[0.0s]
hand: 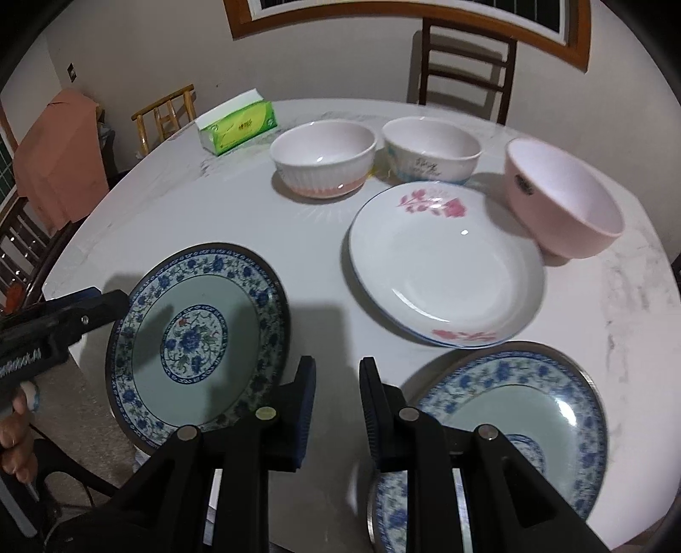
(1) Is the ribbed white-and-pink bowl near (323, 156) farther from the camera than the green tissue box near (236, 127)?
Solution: No
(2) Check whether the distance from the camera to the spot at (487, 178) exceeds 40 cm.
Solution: No
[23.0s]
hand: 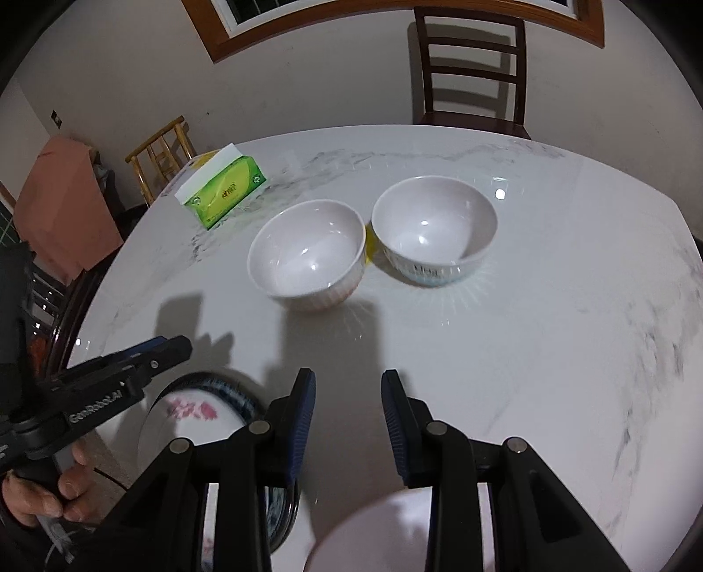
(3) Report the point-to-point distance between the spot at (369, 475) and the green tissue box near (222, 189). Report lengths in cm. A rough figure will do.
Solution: 43
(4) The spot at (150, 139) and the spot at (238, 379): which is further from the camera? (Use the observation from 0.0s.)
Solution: spot at (150, 139)
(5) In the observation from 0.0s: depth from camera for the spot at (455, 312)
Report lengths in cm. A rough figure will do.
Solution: 19
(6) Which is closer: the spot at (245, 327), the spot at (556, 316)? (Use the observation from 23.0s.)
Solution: spot at (556, 316)
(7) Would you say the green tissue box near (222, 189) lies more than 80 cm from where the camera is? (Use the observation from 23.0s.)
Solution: No
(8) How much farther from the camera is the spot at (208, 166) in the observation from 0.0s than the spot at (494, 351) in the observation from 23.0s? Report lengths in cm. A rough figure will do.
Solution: 16
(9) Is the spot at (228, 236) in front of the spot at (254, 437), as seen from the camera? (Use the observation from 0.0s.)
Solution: No
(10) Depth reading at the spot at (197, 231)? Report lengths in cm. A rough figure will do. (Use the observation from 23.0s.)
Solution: 41
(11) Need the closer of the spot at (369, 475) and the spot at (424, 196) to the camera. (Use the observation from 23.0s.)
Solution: spot at (369, 475)
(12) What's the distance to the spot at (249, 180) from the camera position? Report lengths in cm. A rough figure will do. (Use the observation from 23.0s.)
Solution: 40
